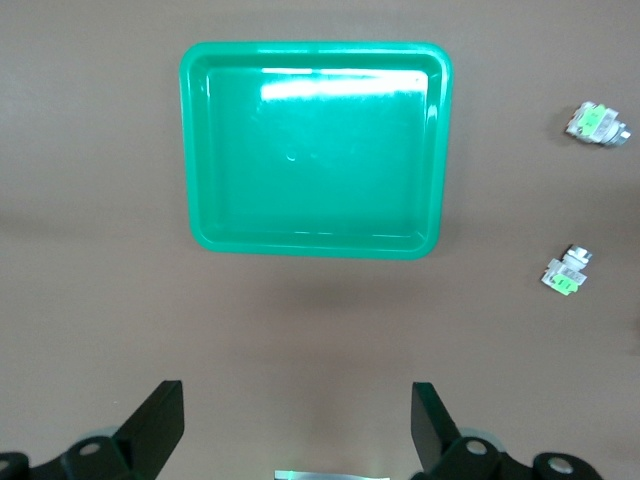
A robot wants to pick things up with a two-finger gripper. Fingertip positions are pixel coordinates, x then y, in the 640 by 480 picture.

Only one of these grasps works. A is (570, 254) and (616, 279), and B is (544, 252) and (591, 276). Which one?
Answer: B

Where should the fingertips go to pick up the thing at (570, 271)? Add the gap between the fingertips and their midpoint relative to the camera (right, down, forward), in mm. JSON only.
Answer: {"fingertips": [[542, 254], [588, 280]], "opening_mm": 74, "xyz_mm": [326, 31, 517]}

